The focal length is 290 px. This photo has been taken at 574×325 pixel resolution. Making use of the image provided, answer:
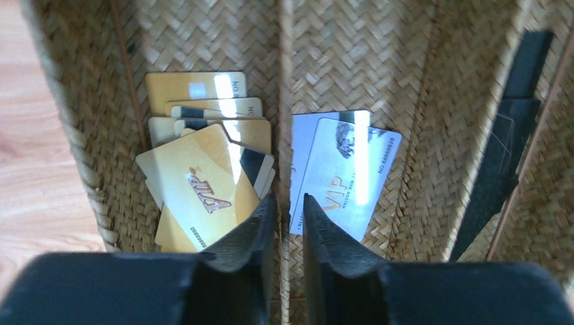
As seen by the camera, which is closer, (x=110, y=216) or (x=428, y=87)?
(x=110, y=216)

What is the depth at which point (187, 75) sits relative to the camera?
0.158m

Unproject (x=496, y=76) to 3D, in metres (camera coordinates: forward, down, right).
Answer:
(0.123, -0.038, 0.087)

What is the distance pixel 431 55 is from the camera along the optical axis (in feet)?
0.533

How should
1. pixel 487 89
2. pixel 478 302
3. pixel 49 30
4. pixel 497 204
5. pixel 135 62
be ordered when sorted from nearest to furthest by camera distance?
1. pixel 478 302
2. pixel 49 30
3. pixel 487 89
4. pixel 135 62
5. pixel 497 204

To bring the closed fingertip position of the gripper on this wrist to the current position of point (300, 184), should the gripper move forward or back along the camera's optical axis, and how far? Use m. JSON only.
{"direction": "forward", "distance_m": 0.042}

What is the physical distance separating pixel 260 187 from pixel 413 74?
11.2 centimetres

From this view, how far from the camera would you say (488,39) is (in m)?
0.126

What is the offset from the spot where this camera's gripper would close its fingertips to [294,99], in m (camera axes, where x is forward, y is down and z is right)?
(0.019, -0.055, 0.002)

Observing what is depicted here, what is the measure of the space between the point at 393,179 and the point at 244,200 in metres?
0.099

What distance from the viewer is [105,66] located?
135 millimetres

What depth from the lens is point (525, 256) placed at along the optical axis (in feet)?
0.637

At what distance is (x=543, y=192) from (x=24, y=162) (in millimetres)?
320

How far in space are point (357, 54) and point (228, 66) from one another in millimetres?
72

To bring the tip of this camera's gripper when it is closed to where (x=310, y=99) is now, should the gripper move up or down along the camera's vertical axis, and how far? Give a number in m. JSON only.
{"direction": "up", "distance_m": 0.056}

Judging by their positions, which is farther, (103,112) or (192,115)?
(192,115)

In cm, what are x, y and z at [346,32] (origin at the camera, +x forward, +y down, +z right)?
(15.7, -7.2, 2.9)

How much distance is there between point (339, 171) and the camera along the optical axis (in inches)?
7.46

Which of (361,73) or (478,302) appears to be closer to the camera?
(478,302)

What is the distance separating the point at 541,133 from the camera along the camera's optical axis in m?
0.177

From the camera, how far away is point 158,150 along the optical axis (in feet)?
0.542

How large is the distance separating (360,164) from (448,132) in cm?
5.5

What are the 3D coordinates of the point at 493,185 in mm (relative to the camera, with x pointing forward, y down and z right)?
(194, 14, 134)

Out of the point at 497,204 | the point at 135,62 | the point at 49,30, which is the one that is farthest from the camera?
the point at 497,204

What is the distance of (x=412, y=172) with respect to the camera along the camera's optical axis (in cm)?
18.5

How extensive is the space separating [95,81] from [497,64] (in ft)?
0.570

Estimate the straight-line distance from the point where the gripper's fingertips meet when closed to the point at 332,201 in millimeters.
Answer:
57
